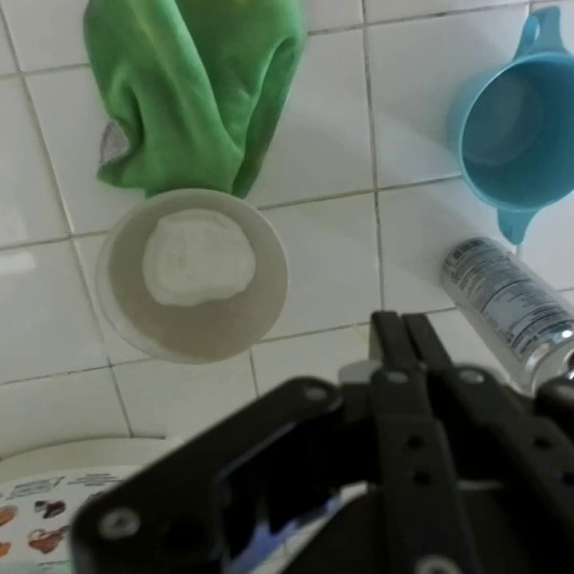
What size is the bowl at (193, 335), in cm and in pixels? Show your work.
True span ≈ 12.7 cm
Opposite edges: (96, 276), (287, 276)
Span in the image = 287 - 96 = 191 px
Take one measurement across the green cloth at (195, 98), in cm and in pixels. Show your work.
True span ≈ 11.8 cm
Opposite edges: (102, 98), (286, 98)
Span in the image = 286 - 102 = 184 px
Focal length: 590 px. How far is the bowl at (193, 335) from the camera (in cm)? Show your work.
Distance from the camera = focal length × true span / span in the image = 590 × 12.7 / 191 = 39.2 cm
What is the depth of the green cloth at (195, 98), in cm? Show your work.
Distance from the camera = focal length × true span / span in the image = 590 × 11.8 / 184 = 37.8 cm
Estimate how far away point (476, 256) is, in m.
0.42
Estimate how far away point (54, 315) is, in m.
0.45
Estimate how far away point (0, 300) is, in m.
0.44
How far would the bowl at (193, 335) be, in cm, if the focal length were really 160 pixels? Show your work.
Distance from the camera = focal length × true span / span in the image = 160 × 12.7 / 191 = 10.6 cm
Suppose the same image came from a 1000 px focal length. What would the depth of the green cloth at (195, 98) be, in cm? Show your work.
Distance from the camera = focal length × true span / span in the image = 1000 × 11.8 / 184 = 64.1 cm
